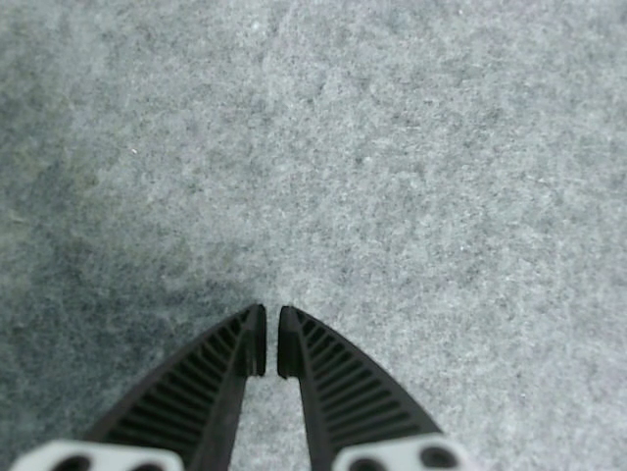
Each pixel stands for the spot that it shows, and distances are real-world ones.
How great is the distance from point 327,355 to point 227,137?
9.0 centimetres

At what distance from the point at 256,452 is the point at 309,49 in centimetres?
14.4

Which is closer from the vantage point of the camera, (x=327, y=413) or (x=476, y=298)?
(x=327, y=413)

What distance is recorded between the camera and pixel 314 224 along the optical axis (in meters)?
0.161

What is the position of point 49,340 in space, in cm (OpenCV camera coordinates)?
(-8.5, 3.6, 14.8)

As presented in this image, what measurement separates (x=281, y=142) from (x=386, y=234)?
0.051 m

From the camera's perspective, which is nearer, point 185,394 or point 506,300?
point 185,394

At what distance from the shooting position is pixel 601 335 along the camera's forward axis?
0.539 ft

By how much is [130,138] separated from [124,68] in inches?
1.02

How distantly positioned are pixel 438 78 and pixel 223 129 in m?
0.084

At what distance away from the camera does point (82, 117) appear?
0.157 m

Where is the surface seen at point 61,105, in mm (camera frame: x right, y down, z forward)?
(-86, -44, 156)

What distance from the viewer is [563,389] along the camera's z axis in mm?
161

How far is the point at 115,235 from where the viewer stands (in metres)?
0.154

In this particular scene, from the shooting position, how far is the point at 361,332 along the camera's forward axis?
6.21 inches

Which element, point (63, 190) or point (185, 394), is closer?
point (185, 394)

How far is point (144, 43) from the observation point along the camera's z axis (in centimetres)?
16.1

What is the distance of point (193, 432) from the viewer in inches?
3.38

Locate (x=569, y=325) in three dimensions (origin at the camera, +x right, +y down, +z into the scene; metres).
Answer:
(0.097, 0.035, 0.164)

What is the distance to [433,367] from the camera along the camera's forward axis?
0.159 metres

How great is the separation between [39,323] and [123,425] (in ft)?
0.278
